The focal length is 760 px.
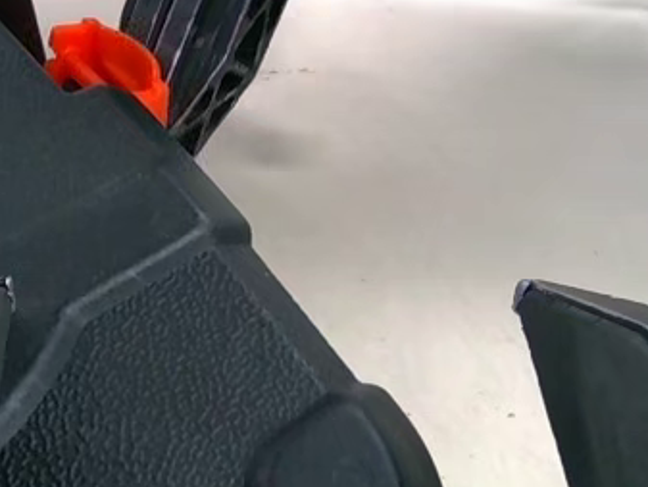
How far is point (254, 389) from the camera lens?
0.379 ft

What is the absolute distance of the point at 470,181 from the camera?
0.203m

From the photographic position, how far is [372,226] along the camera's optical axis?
188 millimetres

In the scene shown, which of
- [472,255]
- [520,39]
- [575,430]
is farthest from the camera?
[520,39]

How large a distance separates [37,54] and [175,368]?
0.078m

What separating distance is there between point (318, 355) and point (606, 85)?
156 millimetres

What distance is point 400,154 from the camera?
20.3cm

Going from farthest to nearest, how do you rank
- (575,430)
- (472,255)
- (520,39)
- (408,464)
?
(520,39)
(472,255)
(408,464)
(575,430)

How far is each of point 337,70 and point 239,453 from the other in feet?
0.441

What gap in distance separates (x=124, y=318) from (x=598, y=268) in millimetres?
126

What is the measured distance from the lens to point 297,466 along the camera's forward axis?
0.111 metres

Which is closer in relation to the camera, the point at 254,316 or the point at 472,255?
the point at 254,316

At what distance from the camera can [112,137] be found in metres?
0.131

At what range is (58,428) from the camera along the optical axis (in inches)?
4.05

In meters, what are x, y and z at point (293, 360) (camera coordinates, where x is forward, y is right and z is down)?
(0.121, -0.005, 0.019)

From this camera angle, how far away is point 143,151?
0.132 meters

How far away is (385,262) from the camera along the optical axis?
183 mm

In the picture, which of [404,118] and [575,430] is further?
[404,118]

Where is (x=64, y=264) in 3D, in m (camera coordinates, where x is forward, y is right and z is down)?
(0.114, -0.040, 0.003)

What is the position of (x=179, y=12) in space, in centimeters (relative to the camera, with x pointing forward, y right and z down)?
(16.2, -3.1, -5.0)

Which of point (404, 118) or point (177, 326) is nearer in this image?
point (177, 326)

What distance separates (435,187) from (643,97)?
0.081 meters

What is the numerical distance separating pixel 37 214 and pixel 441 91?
0.136 m
